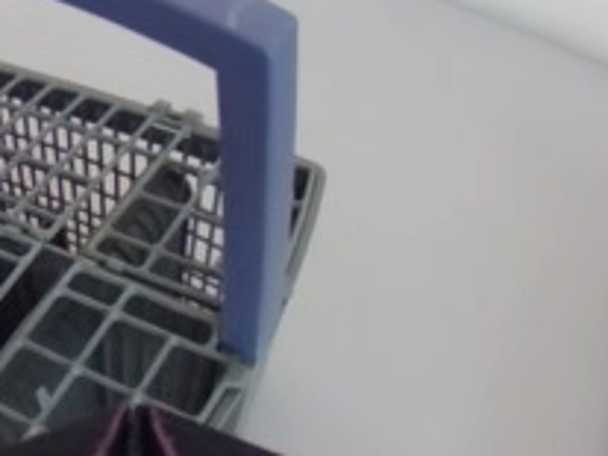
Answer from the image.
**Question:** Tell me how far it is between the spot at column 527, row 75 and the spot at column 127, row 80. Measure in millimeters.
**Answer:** Approximately 337 millimeters.

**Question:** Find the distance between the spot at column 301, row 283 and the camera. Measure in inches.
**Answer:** Approximately 13.6 inches.

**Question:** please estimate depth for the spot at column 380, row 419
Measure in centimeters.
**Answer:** 30.0 centimeters from the camera.

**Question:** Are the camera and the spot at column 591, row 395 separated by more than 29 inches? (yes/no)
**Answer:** No.

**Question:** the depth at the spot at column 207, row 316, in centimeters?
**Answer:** About 16.7 centimeters.

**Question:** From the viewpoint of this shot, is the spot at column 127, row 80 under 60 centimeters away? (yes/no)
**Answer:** Yes.

